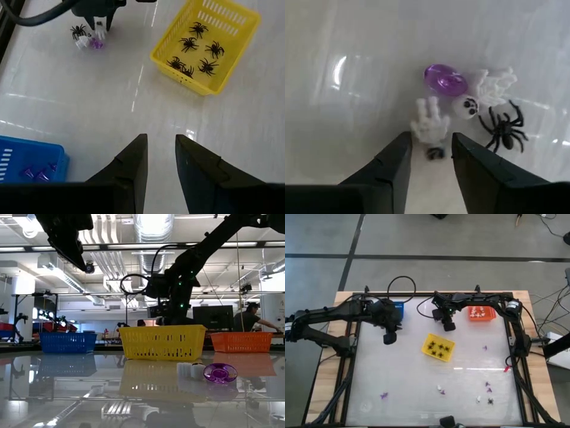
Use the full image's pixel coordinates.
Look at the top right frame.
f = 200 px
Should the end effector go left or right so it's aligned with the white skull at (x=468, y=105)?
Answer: Right
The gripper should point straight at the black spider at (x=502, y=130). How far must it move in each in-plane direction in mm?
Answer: 37 mm to the right, then 7 mm up
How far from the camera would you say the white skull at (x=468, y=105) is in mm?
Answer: 98 mm
